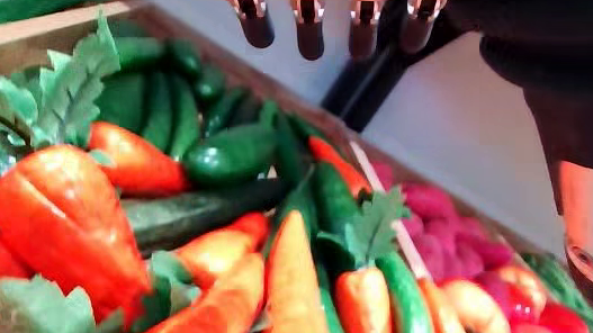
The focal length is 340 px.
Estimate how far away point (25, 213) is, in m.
0.12
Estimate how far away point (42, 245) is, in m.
0.13
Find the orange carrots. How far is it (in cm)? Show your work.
Position in the image: (66, 217)
Endpoints: (14, 167), (142, 295)
Size in the image = √((142 − 14)² + (295 − 167)²) = 181 px
Real size ≈ 6.8 cm
Depth = focal length × real size / size in the image = 340 × 6.8 / 181 = 12.8 cm
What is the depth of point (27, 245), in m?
0.12
